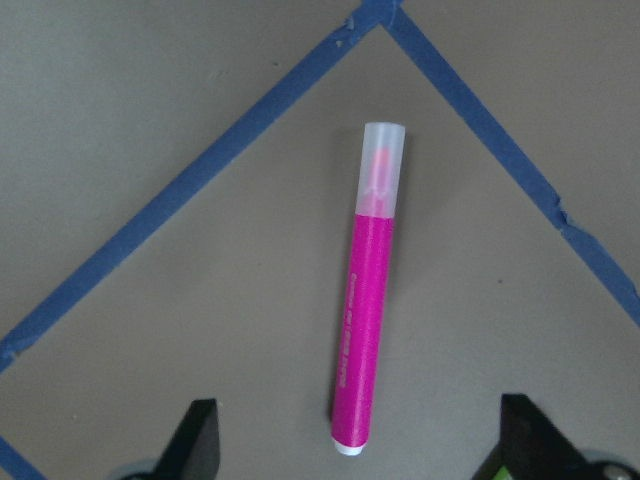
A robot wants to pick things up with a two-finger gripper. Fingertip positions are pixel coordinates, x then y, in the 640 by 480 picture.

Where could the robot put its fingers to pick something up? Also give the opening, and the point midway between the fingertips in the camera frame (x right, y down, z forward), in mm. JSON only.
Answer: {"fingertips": [[317, 289], [410, 298]], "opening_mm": 38, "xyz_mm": [17, 22, 188]}

